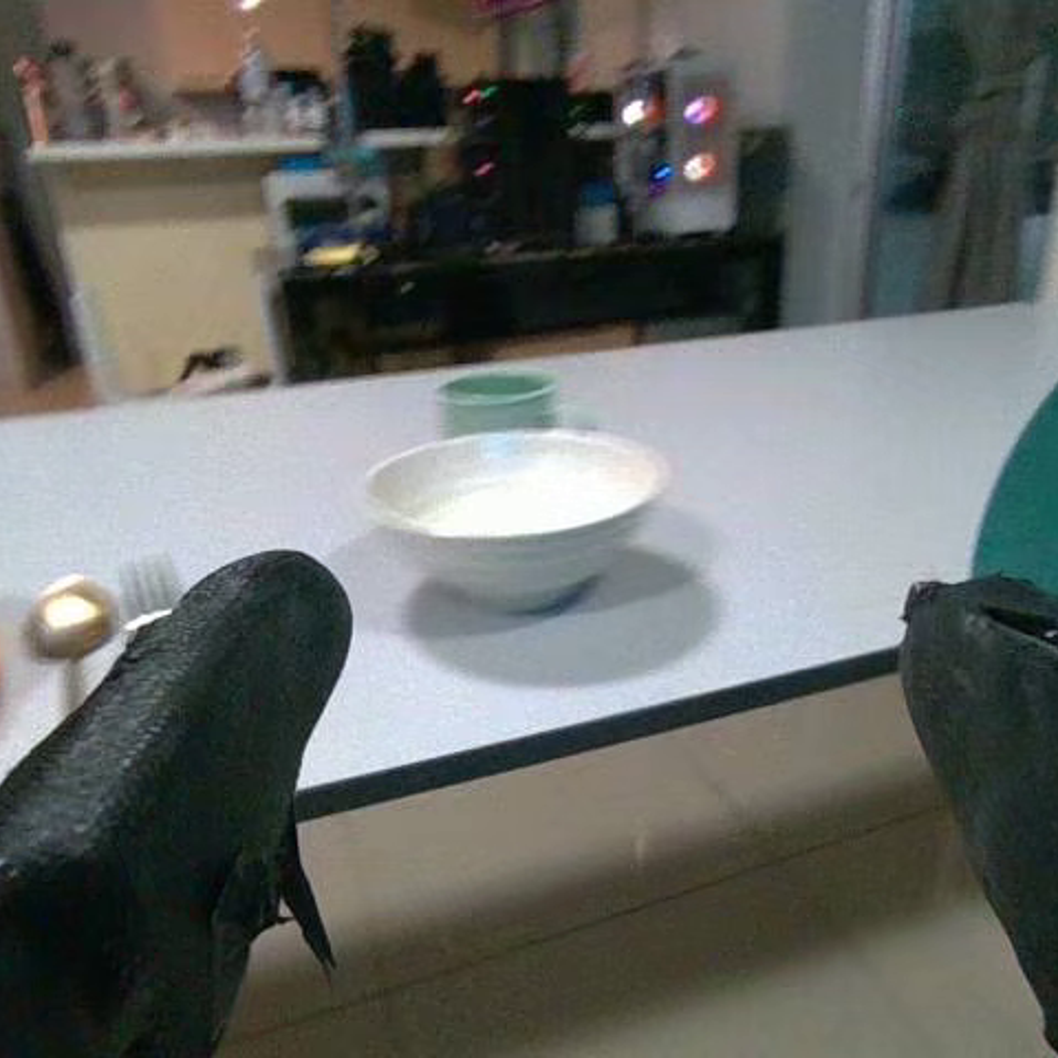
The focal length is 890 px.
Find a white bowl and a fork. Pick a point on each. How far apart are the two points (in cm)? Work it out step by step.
White bowl: at (525, 508), depth ≈ 53.5 cm
Fork: at (153, 589), depth ≈ 50.0 cm
Difference across the image ≈ 21.3 cm
Depth difference = 53.5 - 50.0 = 3.5 cm
Straight-line distance = sqrt(difference across the image^2 + depth difference^2) = sqrt(21.3^2 + 3.5^2) = 21.6 cm
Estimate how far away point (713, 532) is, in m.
0.547
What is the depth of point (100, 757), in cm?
6.3
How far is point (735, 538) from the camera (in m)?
0.539
